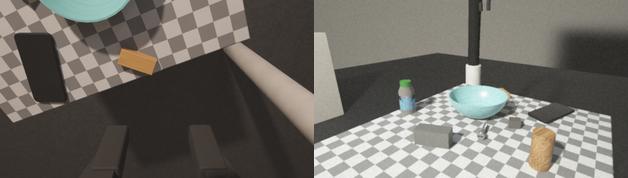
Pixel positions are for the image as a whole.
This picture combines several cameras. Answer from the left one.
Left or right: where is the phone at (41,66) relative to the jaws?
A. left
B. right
A
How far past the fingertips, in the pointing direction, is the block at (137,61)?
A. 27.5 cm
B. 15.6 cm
A
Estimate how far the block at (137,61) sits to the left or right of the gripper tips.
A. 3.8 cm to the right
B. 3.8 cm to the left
B
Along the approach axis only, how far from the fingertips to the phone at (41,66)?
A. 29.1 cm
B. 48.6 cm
A
